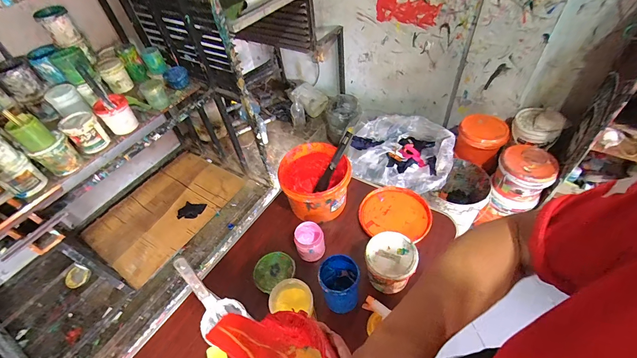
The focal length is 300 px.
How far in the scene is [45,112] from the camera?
52.90 inches

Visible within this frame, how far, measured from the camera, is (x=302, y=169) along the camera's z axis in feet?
3.497

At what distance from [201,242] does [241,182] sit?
43.6cm

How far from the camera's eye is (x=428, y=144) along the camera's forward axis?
1.547 meters

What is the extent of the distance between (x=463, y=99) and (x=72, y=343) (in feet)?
7.386

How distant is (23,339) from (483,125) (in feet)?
7.910

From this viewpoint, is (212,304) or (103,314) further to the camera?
(103,314)

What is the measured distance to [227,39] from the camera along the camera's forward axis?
1172mm

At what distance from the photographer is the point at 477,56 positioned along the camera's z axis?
139.5cm

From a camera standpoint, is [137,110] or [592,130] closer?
[592,130]

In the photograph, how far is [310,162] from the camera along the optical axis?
1041mm

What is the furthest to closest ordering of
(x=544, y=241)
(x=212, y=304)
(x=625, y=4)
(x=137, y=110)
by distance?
(x=137, y=110) > (x=625, y=4) > (x=212, y=304) > (x=544, y=241)

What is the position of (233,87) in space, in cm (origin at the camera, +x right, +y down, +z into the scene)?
(-40.2, -43.1, 139.6)

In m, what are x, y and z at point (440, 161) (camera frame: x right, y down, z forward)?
(0.586, -0.084, 1.429)

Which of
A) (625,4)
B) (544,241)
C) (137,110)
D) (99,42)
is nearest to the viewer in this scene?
(544,241)

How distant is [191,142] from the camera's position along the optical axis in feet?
6.882

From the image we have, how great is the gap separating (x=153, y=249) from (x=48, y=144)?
758 millimetres

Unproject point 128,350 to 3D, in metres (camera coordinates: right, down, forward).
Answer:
(-0.843, 0.761, 1.312)

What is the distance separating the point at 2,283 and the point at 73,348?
688mm

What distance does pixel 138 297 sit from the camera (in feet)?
4.805

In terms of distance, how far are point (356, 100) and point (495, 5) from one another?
3.259 ft

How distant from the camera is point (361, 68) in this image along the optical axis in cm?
190.1
